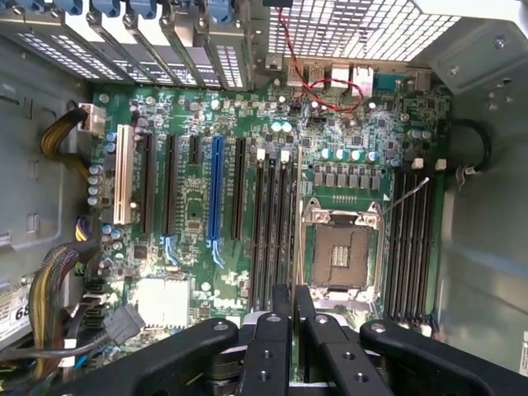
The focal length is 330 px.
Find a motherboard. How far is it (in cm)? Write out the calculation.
Position in the image: (228, 195)
Edge pixels: (96, 223), (440, 208)
Span in the image = sqrt((440 - 96)^2 + (223 - 208)^2) = 344 px
Real span ≈ 31.1 cm
Distance from the camera = focal length * real span / span in the image = 330 * 31.1 / 344 = 29.8 cm
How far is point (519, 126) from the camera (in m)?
0.21
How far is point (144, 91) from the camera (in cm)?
28.6
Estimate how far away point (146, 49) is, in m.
0.21
